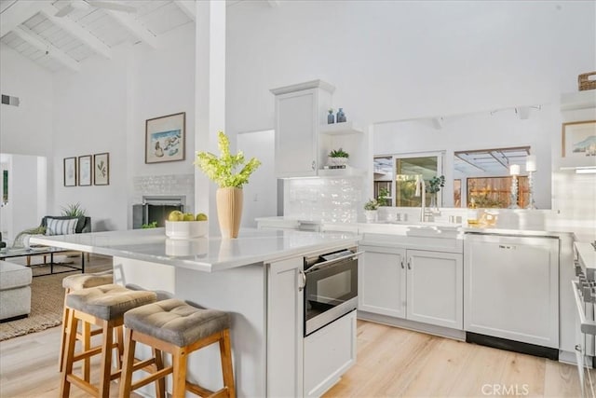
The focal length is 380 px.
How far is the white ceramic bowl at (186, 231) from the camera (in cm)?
215.8
